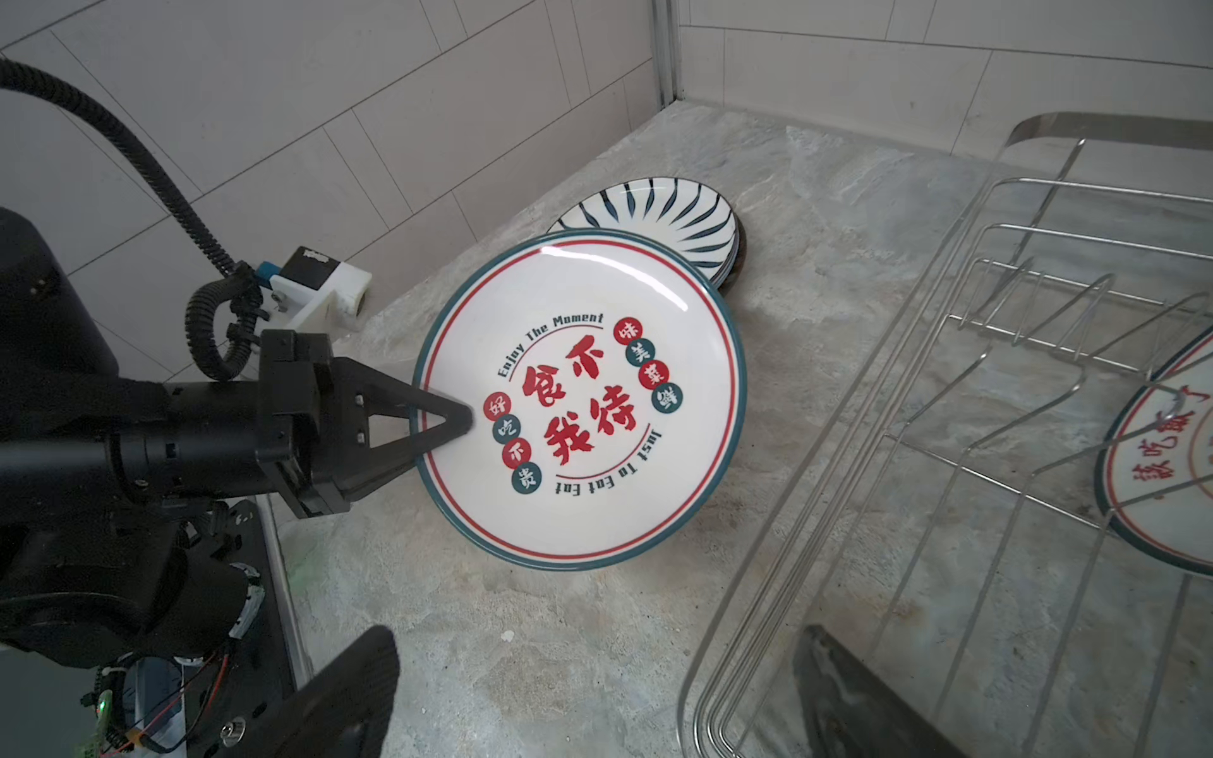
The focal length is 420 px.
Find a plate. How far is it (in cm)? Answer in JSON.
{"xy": [583, 343], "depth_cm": 27.0}
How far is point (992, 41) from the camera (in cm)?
38.4
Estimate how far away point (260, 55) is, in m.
0.411
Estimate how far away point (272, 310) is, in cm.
25.1
